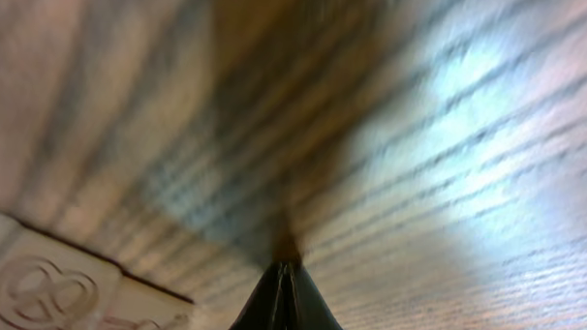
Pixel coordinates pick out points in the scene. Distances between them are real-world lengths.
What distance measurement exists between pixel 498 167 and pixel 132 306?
0.109 meters

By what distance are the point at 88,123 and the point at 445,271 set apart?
0.101 m

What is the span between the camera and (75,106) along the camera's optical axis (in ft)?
0.200

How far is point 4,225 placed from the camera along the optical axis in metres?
0.083

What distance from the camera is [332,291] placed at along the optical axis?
104 mm

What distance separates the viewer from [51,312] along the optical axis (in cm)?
8.2

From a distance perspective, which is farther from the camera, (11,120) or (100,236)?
(100,236)

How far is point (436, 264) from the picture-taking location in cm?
9.1

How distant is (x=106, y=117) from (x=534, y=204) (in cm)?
9.7

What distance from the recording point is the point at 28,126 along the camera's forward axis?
64mm

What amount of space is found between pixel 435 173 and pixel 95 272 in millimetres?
99

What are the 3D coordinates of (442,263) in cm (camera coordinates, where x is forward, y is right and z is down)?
(9.1, 4.3, 2.8)

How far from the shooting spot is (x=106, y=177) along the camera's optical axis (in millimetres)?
73

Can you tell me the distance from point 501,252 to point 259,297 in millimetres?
67

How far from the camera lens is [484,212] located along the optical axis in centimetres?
7.7

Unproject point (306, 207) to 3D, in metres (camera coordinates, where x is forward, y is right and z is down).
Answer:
(0.078, 0.003, 0.010)

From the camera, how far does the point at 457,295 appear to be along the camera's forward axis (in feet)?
0.335

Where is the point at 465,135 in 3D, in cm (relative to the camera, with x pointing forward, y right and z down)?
(6.2, 3.4, -0.6)

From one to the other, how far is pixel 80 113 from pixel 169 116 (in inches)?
0.73

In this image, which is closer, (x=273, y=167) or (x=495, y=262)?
(x=273, y=167)
